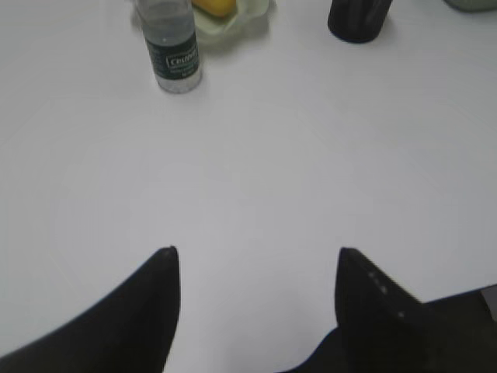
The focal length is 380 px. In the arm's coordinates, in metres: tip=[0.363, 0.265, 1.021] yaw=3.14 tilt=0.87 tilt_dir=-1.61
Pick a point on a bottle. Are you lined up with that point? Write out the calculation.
Bottle: pixel (172, 47)
Where the gripper would land if lowered vertically: (238, 346)
Gap right in the image ≈ -0.081 m
Gap up in the image ≈ 0.298 m
Image right, in the arm's axes = (cos(yaw), sin(yaw)) = (cos(3.14), sin(3.14)) = (-1.000, 0.002)
Image up, in the arm's axes = (-sin(yaw), cos(yaw)) = (-0.002, -1.000)
Move = gap right × image right + gap up × image up = -0.081 × (-1.000, 0.002) + 0.298 × (-0.002, -1.000) = (0.080, -0.298) m
Goal = tip + move = (0.363, 0.265) + (0.080, -0.298) = (0.443, -0.033) m
Distance to move = √(0.080² + (-0.298)²) = 0.309 m
Lined up (within 0.02 m)? 0.309 ≥ 0.02, so no
